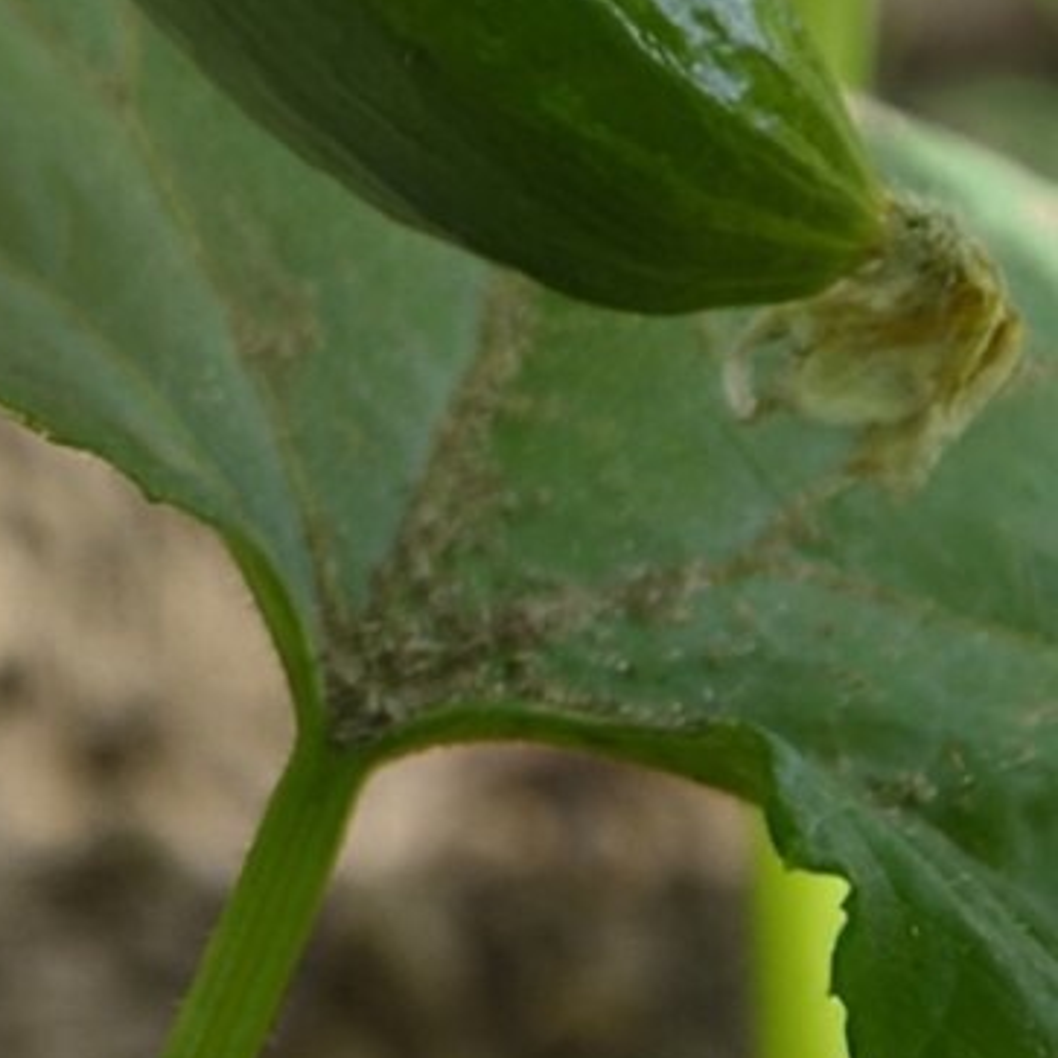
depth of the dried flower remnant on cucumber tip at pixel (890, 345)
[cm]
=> 50.2cm.
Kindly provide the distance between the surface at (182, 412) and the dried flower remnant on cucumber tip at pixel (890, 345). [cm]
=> 7.9cm.
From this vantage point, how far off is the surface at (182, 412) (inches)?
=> 22.1in.
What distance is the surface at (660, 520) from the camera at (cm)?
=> 55.9cm.
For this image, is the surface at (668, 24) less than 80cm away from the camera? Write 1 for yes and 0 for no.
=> 1
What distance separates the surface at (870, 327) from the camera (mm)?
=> 501mm.
